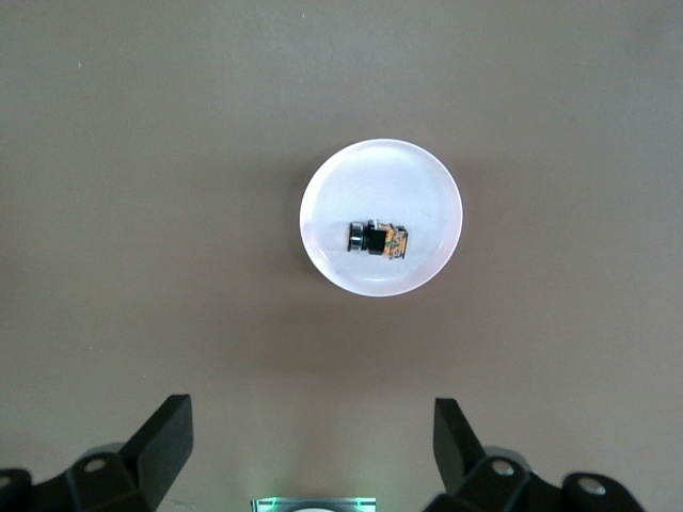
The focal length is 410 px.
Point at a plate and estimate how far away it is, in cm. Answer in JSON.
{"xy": [387, 180], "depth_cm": 47.1}
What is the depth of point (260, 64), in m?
0.431
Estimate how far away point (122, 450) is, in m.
0.115
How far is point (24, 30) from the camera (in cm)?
41.9
